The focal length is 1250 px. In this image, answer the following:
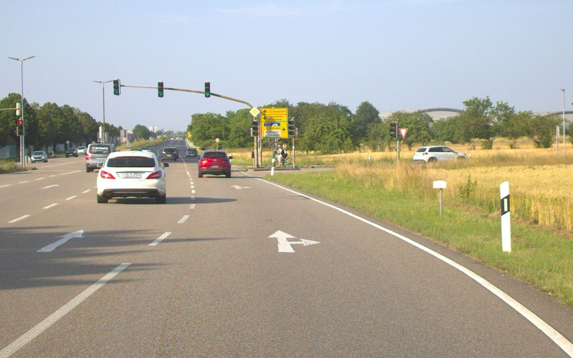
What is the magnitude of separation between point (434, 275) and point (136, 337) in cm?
574

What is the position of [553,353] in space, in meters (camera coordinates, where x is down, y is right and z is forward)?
(1.32, 2.03, 9.51)

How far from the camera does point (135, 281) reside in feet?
46.6

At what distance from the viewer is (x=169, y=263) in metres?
16.4

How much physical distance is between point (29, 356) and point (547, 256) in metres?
10.0

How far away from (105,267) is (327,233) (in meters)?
7.22

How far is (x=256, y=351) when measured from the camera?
375 inches

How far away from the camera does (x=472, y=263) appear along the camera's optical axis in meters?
16.8

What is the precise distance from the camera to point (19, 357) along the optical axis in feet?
29.8

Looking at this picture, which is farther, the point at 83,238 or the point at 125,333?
the point at 83,238

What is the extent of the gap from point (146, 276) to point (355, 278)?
8.06ft

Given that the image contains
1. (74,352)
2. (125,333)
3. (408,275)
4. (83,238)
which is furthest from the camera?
(83,238)

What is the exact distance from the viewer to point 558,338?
1023 centimetres

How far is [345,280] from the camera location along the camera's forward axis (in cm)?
1458

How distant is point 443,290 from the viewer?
1360cm

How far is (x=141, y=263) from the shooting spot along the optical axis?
16.4 meters

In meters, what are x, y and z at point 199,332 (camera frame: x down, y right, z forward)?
(1.27, -0.73, 10.44)

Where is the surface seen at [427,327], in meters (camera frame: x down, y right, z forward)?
(1.28, 1.22, 10.84)

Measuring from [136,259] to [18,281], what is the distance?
2.96 m

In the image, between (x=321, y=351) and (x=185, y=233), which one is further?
(x=185, y=233)

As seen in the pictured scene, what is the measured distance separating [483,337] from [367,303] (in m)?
2.32

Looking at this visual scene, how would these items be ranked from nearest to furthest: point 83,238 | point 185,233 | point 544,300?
point 544,300, point 83,238, point 185,233

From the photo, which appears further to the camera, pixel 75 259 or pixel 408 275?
pixel 75 259
